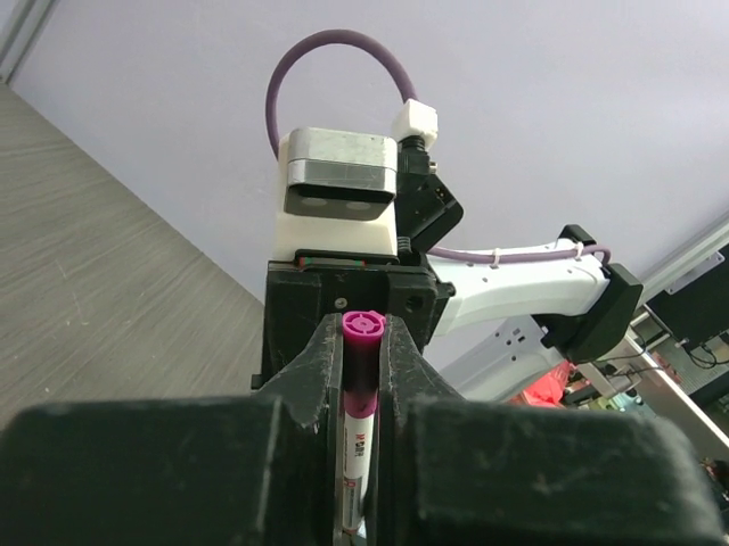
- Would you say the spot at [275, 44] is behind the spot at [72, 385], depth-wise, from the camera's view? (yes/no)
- yes
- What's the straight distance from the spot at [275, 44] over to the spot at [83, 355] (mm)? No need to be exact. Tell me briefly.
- I'd say 509 mm.
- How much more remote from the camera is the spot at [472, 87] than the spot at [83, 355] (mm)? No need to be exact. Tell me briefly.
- Something like 227 mm.
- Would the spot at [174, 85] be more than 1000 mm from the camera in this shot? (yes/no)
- no
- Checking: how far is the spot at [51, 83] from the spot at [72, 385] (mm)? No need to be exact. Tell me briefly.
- Roughly 543 mm in a straight line.
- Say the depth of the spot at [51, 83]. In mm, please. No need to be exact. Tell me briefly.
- About 705 mm from the camera.
